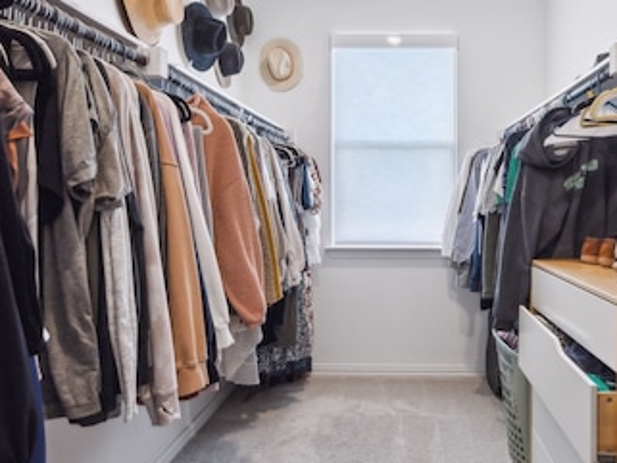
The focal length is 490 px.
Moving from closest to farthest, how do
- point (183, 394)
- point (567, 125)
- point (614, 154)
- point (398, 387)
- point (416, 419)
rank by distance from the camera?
point (183, 394) < point (614, 154) < point (567, 125) < point (416, 419) < point (398, 387)

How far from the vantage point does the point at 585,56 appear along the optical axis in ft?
7.16

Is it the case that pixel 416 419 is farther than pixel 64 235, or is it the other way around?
pixel 416 419

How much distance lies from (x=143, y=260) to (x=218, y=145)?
1.84ft

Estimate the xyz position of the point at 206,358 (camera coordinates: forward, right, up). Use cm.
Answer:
(121, -22, -29)

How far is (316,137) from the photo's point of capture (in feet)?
10.4

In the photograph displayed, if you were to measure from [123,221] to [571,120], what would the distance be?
5.43 feet

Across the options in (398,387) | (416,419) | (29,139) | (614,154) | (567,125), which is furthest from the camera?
(398,387)

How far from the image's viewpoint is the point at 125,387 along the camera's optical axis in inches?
39.4

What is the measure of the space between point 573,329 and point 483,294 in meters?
0.99

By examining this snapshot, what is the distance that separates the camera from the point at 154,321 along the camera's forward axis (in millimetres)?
1075

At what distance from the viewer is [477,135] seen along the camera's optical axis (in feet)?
9.75

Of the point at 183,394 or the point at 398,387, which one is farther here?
the point at 398,387

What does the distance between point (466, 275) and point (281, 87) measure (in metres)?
1.66

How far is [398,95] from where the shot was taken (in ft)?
10.0

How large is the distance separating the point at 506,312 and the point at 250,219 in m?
0.96

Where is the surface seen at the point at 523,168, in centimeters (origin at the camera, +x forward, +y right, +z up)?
(164, 79, 23)

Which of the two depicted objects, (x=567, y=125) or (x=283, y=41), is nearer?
(x=567, y=125)

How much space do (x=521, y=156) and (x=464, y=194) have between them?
1014 millimetres

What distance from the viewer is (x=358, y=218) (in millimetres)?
3194

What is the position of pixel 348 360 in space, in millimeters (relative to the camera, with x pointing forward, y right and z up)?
(3195, 297, -828)

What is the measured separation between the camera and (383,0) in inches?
118

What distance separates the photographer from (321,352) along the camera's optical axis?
3.23m
